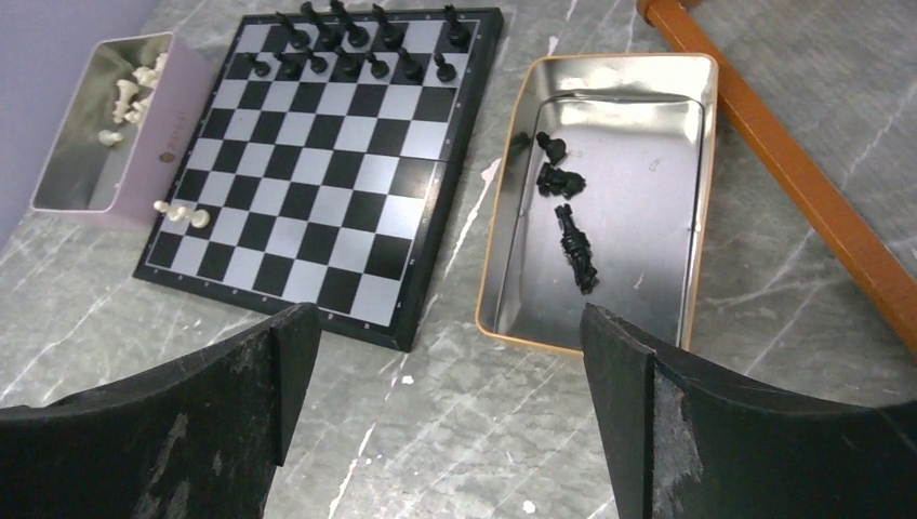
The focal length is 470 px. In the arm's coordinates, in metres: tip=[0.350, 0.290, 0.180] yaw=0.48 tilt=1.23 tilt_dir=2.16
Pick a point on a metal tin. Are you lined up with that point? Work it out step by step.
Metal tin: pixel (625, 105)
Spot straight below the gripper: (539, 370)
Offset right in the image ≈ 0.074 m
Offset up in the image ≈ 0.183 m
Image right, in the arm's axes = (cos(yaw), sin(yaw)) = (cos(0.48), sin(0.48)) = (0.887, 0.462)
Image up, in the arm's axes = (-sin(yaw), cos(yaw)) = (-0.462, 0.887)
Move = offset right × image right + offset up × image up = 0.074 × (0.887, 0.462) + 0.183 × (-0.462, 0.887) = (-0.019, 0.197) m
New position = tip + move = (0.350, 0.290) + (-0.019, 0.197) = (0.331, 0.487) m
Distance to move = √((-0.019)² + 0.197²) = 0.198 m
Lined up (within 0.02 m)? 0.198 ≥ 0.02, so no
